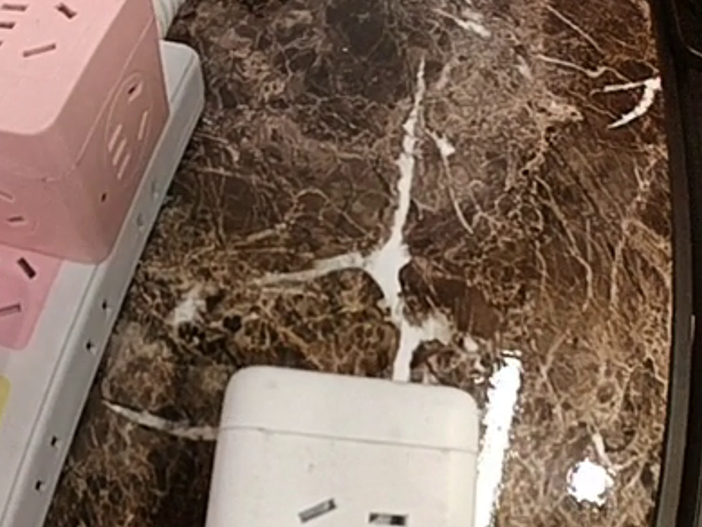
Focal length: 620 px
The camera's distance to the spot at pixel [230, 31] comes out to 9.7 inches.
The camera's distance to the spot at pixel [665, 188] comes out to 9.6 inches.
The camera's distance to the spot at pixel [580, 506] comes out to 7.0 inches.
